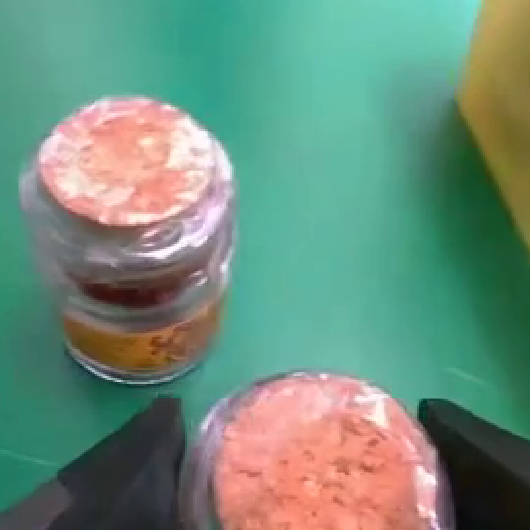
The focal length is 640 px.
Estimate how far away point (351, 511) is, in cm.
8.0
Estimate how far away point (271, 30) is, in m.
0.217
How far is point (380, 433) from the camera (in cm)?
8.5
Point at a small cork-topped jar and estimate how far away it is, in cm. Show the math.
Pixel: (316, 499)
Edge pixels: (182, 516), (451, 516)
Size in the image = 451 − 182 = 269 px
Actual size ≈ 3.5 cm
Depth = focal length × actual size ÷ size in the image = 640 × 3.5 ÷ 269 = 8.3 cm
